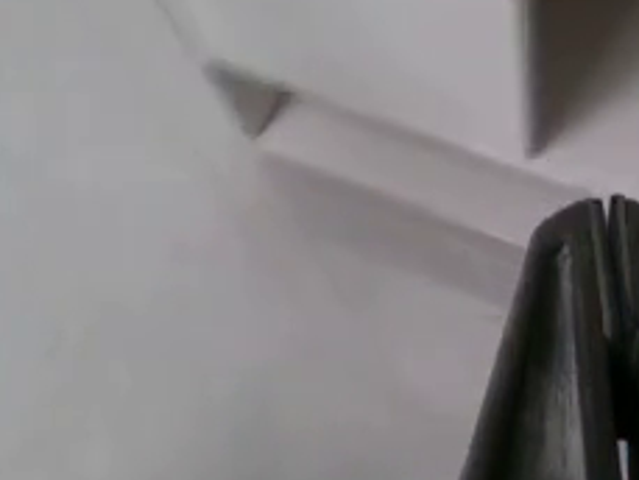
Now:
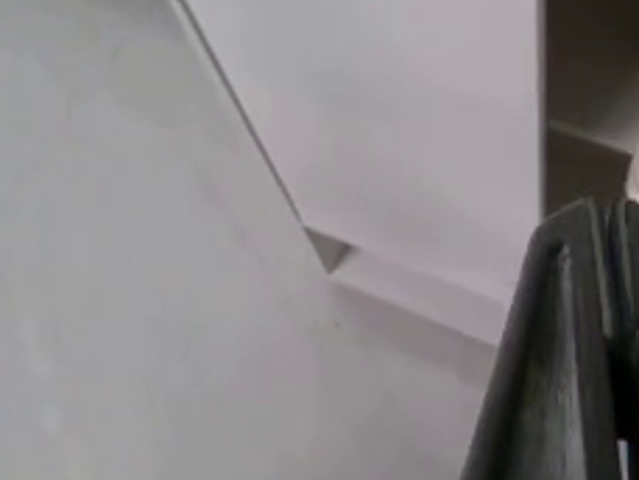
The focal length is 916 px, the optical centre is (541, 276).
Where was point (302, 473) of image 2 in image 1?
[221, 394]
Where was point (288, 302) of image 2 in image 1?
[209, 189]
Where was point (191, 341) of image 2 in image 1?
[86, 238]
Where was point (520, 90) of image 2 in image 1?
out of view
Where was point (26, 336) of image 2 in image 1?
out of view
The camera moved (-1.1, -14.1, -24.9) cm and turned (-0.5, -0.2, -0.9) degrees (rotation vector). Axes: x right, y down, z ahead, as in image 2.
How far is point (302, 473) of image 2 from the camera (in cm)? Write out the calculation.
In image 1: (221, 394)
Lens distortion: small
Corrected for the turn = (221, 394) rotated by (0.5, 0.2, 0.9) degrees = (223, 381)
Disparity in y = 381 - 473 = -92 px
Pixels from centre = 381 - 276 = 105 px
Depth = (focal length * move down - pixels from centre * move ahead) / disparity = (916 * (-14.1) - 105 * (-24.9)) / (-92) = (-12915.6 - (-2614.5)) / (-92) = -10301.1 / (-92) = 112.0 cm
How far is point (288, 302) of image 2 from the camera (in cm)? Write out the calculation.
In image 1: (209, 189)
Lens distortion: small
Corrected for the turn = (209, 189) rotated by (0.5, 0.2, 0.9) degrees = (214, 176)
Disparity in y = 176 - 302 = -126 px
Pixels from centre = 176 - 276 = -100 px
Depth = (focal length * move down - pixels from centre * move ahead) / disparity = (916 * (-14.1) - (-100) * (-24.9)) / (-126) = (-12915.6 - 2490) / (-126) = -15405.6 / (-126) = 122.3 cm
